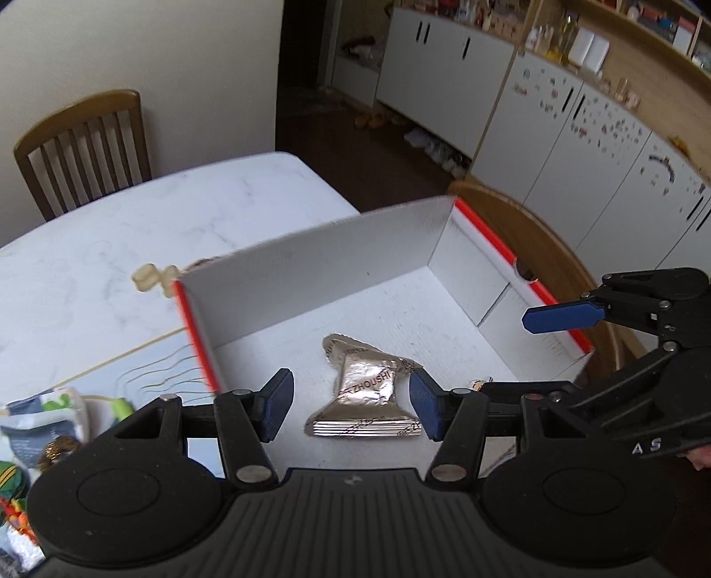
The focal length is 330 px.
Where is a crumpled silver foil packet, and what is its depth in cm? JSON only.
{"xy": [367, 393], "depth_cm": 25.8}
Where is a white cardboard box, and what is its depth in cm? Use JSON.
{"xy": [311, 271], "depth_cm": 29.9}
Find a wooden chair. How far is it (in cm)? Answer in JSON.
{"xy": [85, 146], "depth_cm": 72.8}
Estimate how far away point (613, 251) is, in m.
1.302
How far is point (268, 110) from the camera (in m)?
1.138
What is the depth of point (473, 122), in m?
1.709
